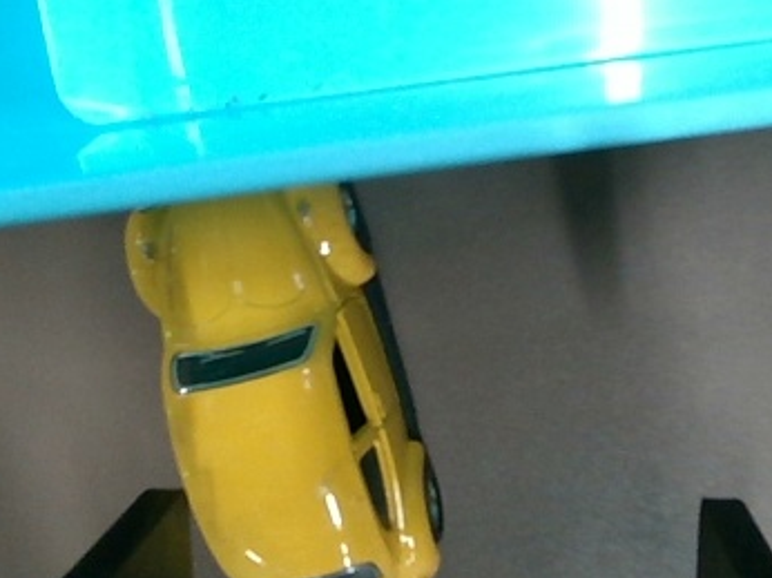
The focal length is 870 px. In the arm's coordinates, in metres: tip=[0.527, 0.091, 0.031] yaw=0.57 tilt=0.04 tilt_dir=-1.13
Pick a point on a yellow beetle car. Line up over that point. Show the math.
Yellow beetle car: at (306, 471)
Spot straight below the gripper: (457, 461)
Offset right in the picture: about -0.028 m
Offset up in the picture: about 0.012 m
Picture right, in the arm's axes = (cos(yaw), sin(yaw)) = (cos(0.57), sin(0.57)) = (0.842, 0.540)
Picture up, in the arm's axes = (-sin(yaw), cos(yaw)) = (-0.540, 0.842)
Move = offset right * picture right + offset up * picture up = -0.028 * (0.842, 0.540) + 0.012 * (-0.540, 0.842) = (-0.030, -0.005) m
New position = tip + move = (0.527, 0.091) + (-0.030, -0.005) = (0.497, 0.086) m
Length of the move = sqrt((-0.030)^2 + (-0.005)^2) = 0.030 m
Lined up before the move (within 0.02 m)? 0.030 >= 0.02, so no
